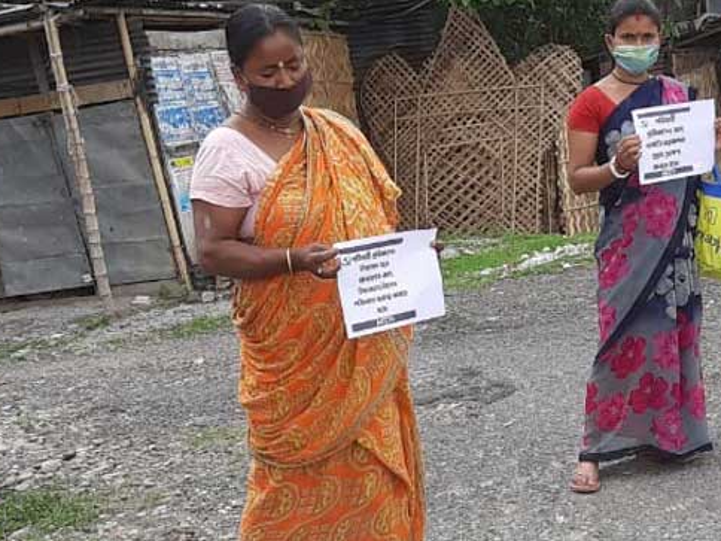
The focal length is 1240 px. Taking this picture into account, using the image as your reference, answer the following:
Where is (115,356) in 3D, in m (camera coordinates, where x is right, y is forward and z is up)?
(-1.83, 9.21, -0.64)

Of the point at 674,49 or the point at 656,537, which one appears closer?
the point at 656,537

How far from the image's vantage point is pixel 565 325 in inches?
306

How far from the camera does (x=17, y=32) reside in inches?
434

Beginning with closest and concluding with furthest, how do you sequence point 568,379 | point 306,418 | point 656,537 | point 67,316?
point 306,418
point 656,537
point 568,379
point 67,316

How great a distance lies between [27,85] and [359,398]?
9.54m

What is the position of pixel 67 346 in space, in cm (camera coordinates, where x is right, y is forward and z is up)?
(-237, 1002, -62)

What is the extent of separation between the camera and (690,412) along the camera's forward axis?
460 centimetres

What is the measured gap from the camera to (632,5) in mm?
4317

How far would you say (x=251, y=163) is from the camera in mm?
3335

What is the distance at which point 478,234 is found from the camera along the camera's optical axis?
12943 millimetres

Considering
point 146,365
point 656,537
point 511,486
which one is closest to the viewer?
point 656,537

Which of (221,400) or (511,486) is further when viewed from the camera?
(221,400)

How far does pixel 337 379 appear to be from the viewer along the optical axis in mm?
3385

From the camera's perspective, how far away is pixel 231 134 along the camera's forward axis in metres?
3.36

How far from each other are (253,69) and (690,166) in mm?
1796

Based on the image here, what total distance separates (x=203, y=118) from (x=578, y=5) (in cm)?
546

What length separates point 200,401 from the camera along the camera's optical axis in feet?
23.6

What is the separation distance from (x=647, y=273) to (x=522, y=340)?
313cm

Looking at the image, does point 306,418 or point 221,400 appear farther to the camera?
point 221,400

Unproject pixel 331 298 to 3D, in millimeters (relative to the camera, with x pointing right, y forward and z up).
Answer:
(-79, 3341, -77)

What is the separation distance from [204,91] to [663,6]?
8.56 meters

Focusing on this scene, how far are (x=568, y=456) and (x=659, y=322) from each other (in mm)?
859
